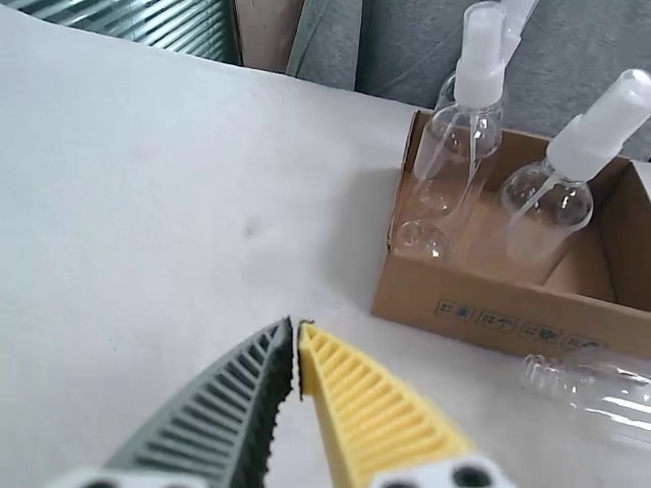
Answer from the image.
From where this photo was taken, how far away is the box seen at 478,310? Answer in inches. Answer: 9.4 in or so.
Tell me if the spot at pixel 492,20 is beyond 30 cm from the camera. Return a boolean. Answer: False
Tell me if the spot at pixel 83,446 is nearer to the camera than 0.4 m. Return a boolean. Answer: True
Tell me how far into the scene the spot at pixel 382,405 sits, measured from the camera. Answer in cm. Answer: Roughly 9.5 cm from the viewpoint.
